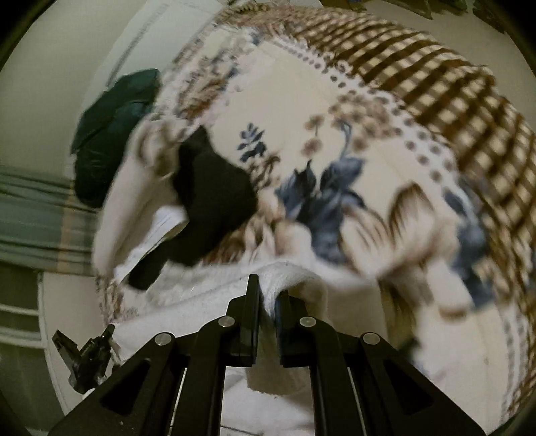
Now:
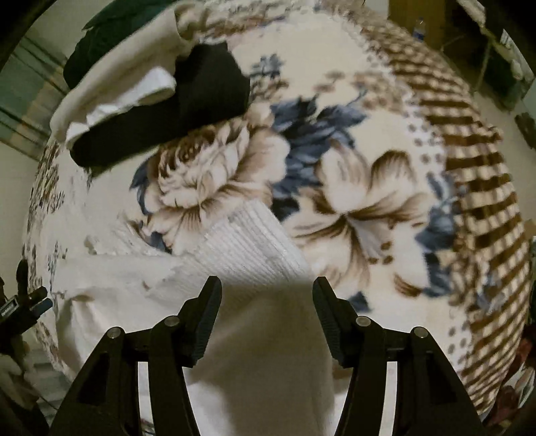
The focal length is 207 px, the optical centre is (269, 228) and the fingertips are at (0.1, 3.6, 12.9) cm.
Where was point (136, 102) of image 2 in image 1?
[161, 239]
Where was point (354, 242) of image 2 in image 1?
[395, 297]
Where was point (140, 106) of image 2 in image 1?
[165, 240]
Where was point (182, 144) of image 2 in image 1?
[221, 255]
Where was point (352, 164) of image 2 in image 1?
[370, 227]
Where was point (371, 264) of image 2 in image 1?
[415, 309]
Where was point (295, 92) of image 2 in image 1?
[289, 165]
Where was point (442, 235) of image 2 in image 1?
[475, 248]
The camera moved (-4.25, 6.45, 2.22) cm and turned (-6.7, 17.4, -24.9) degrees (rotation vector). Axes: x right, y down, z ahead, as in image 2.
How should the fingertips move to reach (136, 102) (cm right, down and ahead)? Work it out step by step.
Same point in image 1: (161, 239)
Lens distortion: too large to triangulate
Depth by eye ≈ 18.5 cm
Right of the camera ≈ -16.8 cm
Down from the camera ≈ -15.8 cm
From the fingertips = (right, down, depth) − fingertips = (-16.8, -15.8, 18.5) − (0.1, 3.6, 12.9) = (-16.9, -19.4, 5.6) cm
Is that point where the fingertips would close? no
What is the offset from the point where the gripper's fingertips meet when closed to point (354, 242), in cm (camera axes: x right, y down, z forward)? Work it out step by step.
Same point in image 1: (395, 297)
Lens distortion: too large to triangulate
Depth by eye ≈ 16.9 cm
Right of the camera ≈ 7.5 cm
Down from the camera ≈ 1.3 cm
From the fingertips = (right, down, depth) − fingertips = (7.5, 1.3, 16.9) − (0.1, 3.6, 12.9) = (7.4, -2.3, 4.0) cm
Is that point where the fingertips would close? no
